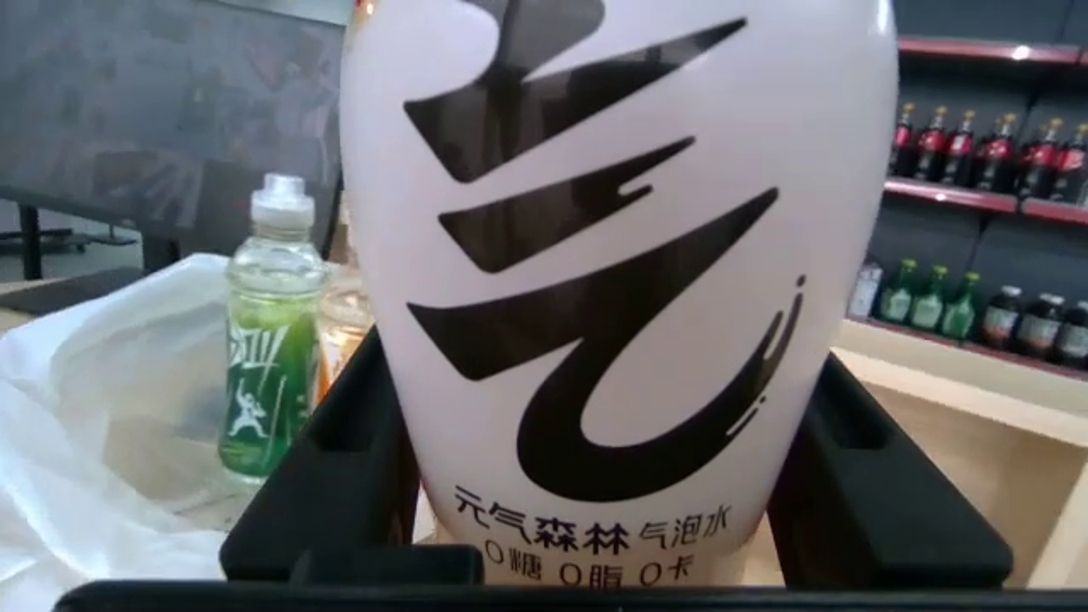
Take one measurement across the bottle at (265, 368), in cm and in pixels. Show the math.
Real span ≈ 22.3 cm
Opposite edges: (253, 479), (288, 177)
Span in the image = √((288 - 253)² + (479 - 177)²) = 304 px
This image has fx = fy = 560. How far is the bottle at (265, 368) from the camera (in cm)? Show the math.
Depth = focal length × real span / span in the image = 560 × 22.3 / 304 = 41.1 cm
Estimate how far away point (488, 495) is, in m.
0.078
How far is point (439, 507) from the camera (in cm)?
8.9
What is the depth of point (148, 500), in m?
0.375
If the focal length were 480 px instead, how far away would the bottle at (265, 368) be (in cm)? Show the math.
Depth = focal length × real span / span in the image = 480 × 22.3 / 304 = 35.2 cm
